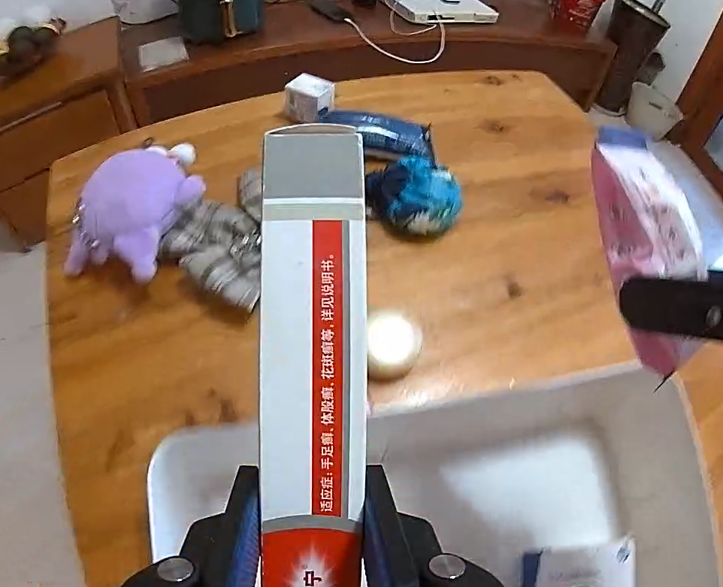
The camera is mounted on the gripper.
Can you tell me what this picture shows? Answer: It shows a gripper holding a red and white carton with Chinese text over a white tub, with a purple plush toy, some fabric, packets and other small things on a wooden table, and a second gripper holding a pink packet at the right.
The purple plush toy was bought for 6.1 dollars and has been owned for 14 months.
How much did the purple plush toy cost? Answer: The purple plush toy cost 6.1 dollars.
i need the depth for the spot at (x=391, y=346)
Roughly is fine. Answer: That's 0.29 m.
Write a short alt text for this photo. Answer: A gripper holds a slim carton above a white tub on a wooden table with assorted small items.
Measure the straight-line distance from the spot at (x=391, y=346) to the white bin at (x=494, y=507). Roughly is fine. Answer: Roughly 0.12 m in a straight line.
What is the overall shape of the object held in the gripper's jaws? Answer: A long rectangular box
